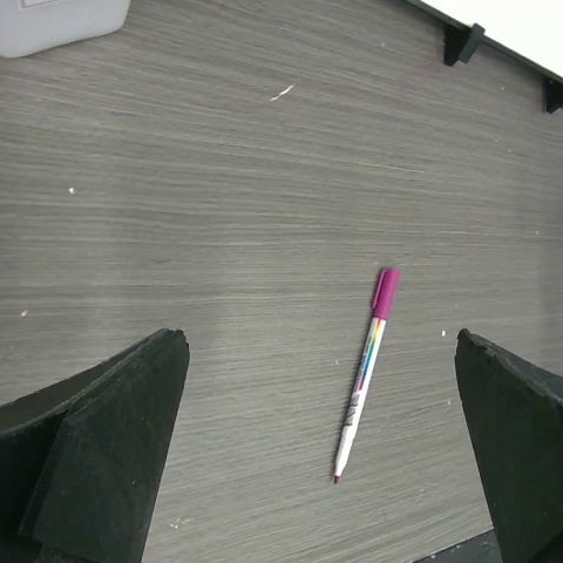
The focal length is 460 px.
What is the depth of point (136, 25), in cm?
28.2
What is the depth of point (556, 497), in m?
0.086
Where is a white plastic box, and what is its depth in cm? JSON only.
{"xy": [18, 28], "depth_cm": 22.0}
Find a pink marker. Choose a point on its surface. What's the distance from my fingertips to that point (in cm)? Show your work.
Where the fingertips would meet: pixel (320, 340), depth: about 14.9 cm
Pink marker: pixel (391, 276), depth: about 37.0 cm
Forward = object depth - fingertip depth = 37.0 - 14.9 = 22.1 cm
Right of the fingertips: about 5.2 cm
Down from the fingertips: about -2.5 cm
Distance = sqrt(forward^2 + right^2 + down^2) = sqrt(22.1^2 + 5.2^2 + (-2.5)^2) = 22.8 cm
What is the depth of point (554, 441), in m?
0.086
